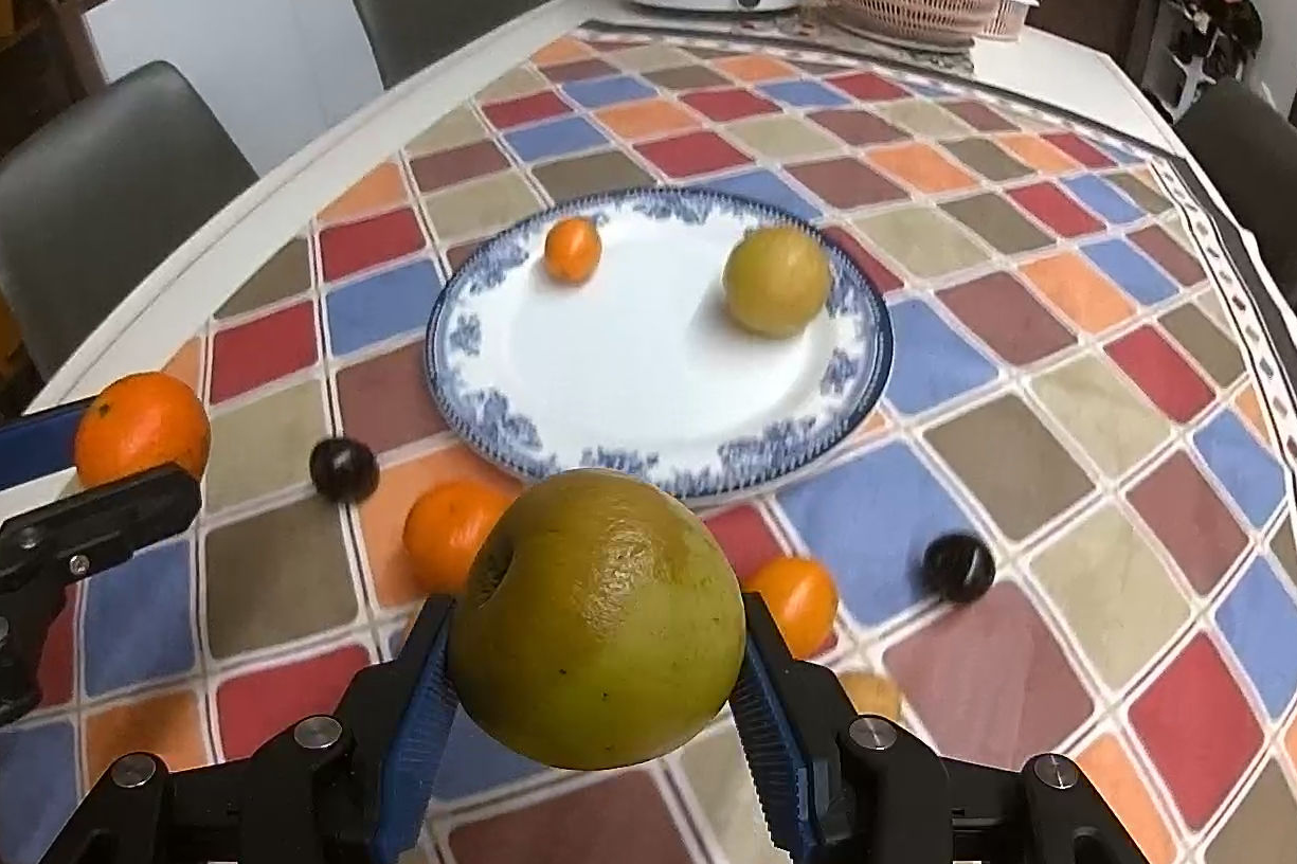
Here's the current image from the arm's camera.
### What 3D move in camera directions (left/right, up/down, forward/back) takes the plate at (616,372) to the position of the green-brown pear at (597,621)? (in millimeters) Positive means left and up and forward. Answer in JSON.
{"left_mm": 10, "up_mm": -52, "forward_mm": -205}

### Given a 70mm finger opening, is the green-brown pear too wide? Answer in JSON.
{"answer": false}

